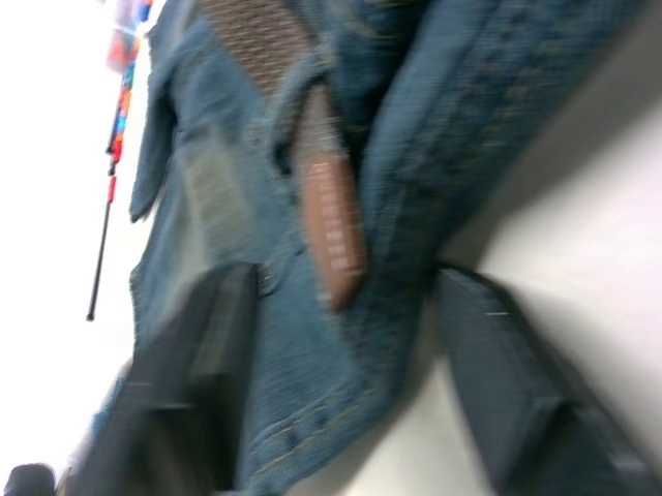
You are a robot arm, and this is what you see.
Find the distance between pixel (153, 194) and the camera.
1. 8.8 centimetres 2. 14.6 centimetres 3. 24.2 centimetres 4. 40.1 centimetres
4
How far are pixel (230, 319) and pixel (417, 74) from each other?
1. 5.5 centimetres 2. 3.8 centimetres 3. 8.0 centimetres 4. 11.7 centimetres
1
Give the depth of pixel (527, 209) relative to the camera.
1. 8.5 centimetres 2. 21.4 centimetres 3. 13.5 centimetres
1
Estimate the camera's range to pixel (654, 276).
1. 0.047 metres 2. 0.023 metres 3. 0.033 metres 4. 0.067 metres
4
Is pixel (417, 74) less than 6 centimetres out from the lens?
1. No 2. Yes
1
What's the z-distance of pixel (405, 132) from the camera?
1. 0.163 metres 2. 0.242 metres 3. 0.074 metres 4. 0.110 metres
3
